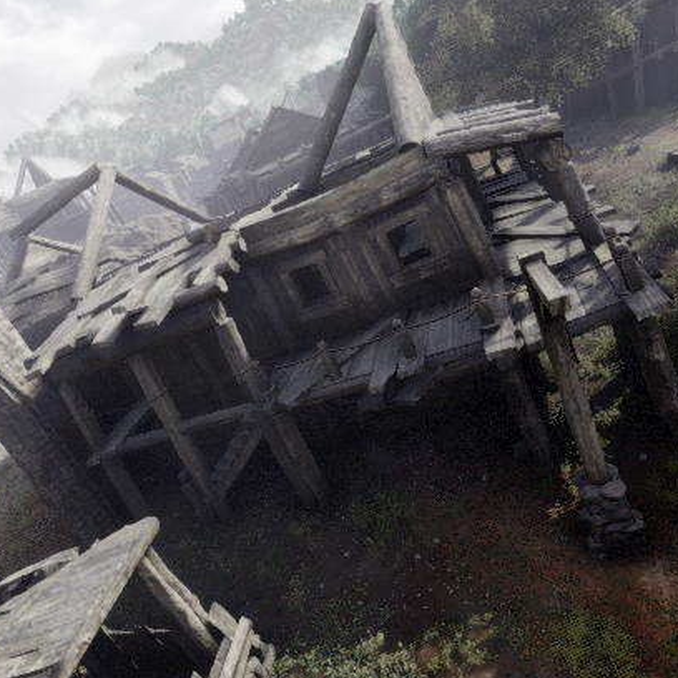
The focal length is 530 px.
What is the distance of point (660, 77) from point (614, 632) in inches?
1371

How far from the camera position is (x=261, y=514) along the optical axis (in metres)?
12.1

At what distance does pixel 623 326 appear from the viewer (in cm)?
1094

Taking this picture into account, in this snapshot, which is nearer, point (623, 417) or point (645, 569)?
point (645, 569)

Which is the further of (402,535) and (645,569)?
(402,535)

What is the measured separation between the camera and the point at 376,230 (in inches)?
439

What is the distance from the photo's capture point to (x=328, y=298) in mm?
12324

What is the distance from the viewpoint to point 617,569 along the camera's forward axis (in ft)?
24.9

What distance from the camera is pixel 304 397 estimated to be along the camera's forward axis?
33.9 ft

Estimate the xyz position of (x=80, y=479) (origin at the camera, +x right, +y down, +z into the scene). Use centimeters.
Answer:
(-643, 350, 1290)

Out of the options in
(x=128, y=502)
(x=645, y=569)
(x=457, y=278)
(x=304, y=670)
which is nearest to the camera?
(x=645, y=569)

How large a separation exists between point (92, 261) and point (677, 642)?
1464 centimetres

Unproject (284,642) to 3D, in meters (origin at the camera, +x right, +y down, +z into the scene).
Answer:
(-0.90, 5.03, 8.59)

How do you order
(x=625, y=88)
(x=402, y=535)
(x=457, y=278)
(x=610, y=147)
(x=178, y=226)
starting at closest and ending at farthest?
(x=402, y=535)
(x=457, y=278)
(x=610, y=147)
(x=625, y=88)
(x=178, y=226)

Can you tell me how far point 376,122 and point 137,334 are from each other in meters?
33.3

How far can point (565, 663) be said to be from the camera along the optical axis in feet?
22.4

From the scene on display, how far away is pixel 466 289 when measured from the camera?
11.3m

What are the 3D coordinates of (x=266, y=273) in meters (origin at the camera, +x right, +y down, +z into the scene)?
(-1.69, -1.49, 12.32)

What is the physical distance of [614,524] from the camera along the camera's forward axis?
765 centimetres

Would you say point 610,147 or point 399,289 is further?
point 610,147

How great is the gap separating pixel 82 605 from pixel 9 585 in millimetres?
2933

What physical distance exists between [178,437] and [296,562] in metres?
3.79

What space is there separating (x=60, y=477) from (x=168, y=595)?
691 cm
